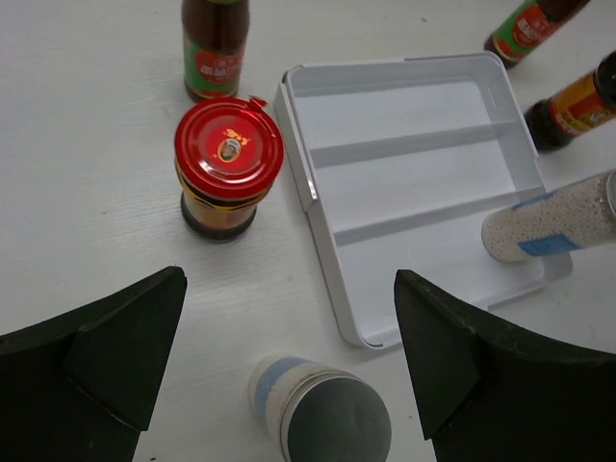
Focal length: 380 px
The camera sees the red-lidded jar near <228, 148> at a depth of 224 millimetres.
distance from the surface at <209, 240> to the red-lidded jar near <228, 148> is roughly 137 millimetres
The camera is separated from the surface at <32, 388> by 69 millimetres.
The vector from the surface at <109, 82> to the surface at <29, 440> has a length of 360 millimetres.
